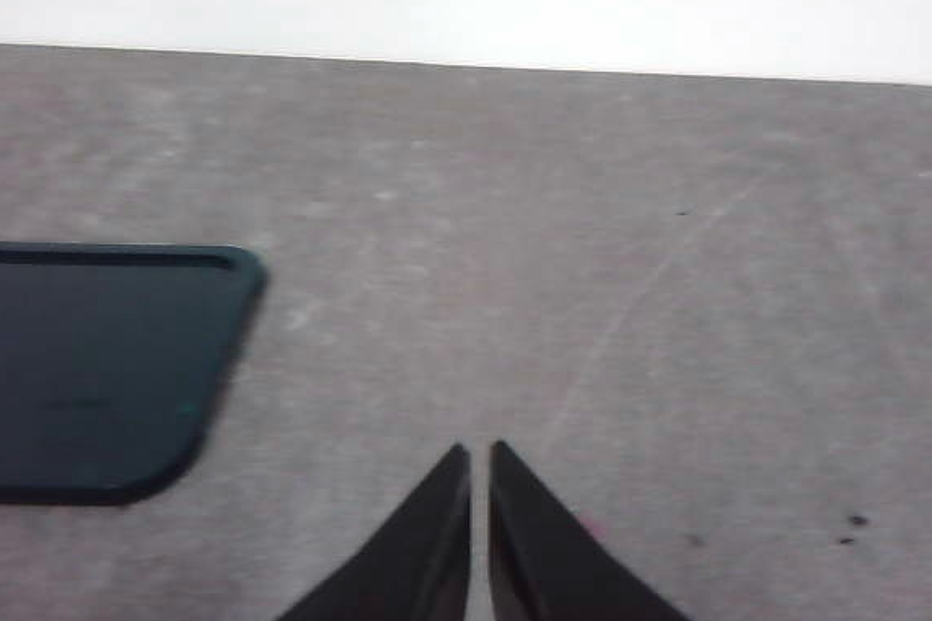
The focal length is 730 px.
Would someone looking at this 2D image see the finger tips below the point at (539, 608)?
no

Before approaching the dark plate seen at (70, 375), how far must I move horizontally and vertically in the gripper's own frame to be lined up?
16.5 cm left, 6.9 cm down

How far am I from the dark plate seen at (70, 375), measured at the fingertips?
~24.3 cm

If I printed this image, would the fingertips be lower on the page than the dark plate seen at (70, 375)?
yes

